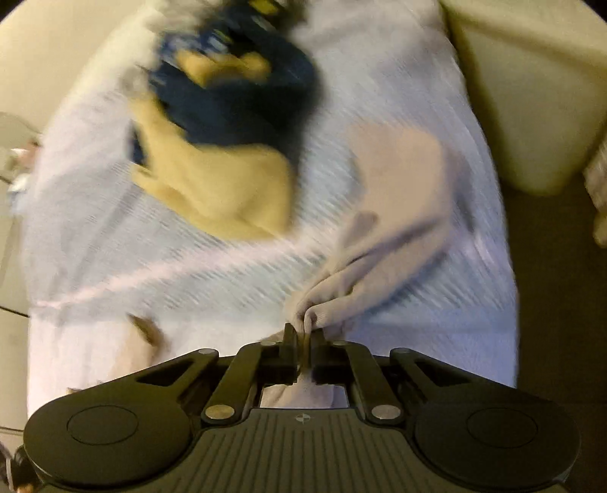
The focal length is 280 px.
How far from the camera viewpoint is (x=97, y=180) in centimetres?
46.9

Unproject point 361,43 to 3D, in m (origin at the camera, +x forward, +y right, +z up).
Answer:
(0.256, 0.067, 0.263)

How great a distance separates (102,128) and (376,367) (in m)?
0.724

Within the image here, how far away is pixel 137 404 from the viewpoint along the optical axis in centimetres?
5.3

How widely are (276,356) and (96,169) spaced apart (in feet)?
2.078

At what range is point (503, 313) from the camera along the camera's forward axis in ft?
0.501

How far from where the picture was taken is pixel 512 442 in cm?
3.7

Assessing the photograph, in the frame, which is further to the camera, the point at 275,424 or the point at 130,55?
the point at 130,55

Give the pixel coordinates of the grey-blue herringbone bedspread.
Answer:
(213,288)

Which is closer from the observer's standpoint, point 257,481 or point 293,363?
point 257,481

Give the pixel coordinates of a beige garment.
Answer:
(398, 212)

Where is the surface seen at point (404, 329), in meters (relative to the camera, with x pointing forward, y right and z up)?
(0.168, 0.063, -0.043)

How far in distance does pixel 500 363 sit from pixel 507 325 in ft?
0.088

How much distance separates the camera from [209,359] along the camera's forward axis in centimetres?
8.2

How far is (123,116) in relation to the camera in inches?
18.51

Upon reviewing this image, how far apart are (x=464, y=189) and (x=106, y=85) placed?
81.4 cm

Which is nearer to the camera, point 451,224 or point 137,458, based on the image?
point 137,458

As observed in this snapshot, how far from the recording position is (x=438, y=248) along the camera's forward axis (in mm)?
165

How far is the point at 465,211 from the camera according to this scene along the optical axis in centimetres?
17.1
